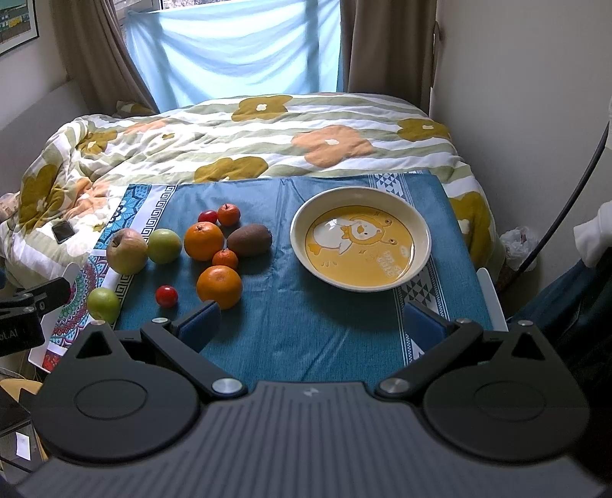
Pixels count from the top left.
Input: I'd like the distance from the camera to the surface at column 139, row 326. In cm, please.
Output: It's 34 cm away.
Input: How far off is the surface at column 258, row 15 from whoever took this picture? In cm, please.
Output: Its depth is about 125 cm.
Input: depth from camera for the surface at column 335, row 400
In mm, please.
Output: Roughly 53 mm.
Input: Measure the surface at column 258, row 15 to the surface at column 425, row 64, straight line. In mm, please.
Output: Around 972 mm.
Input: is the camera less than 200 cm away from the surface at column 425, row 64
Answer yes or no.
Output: yes
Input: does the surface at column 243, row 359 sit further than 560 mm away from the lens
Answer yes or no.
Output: no
